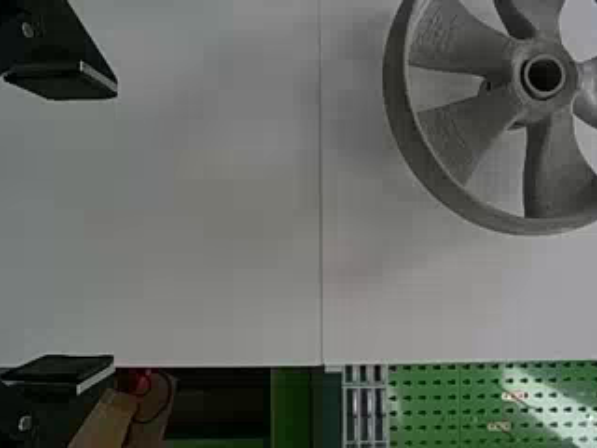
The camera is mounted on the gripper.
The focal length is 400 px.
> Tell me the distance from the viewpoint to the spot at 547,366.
1.321 m
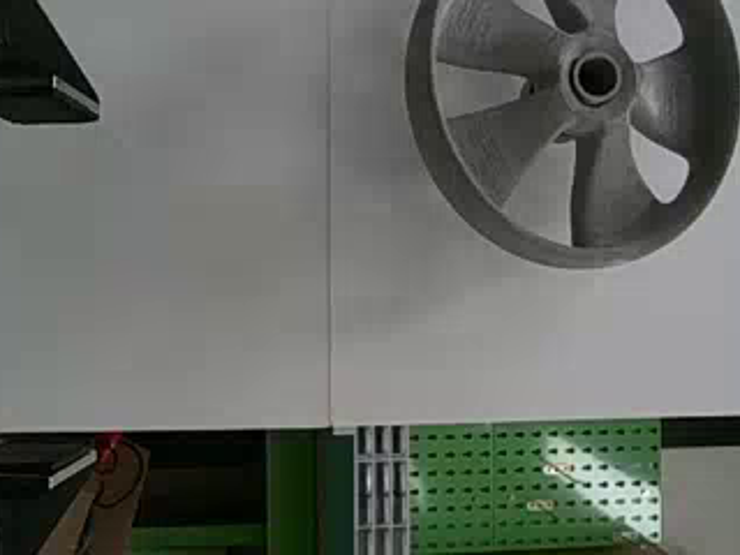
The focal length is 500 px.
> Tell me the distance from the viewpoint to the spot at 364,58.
0.484 m
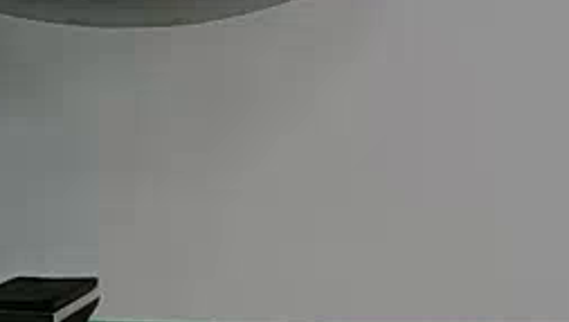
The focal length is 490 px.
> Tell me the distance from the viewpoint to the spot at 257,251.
0.242 m
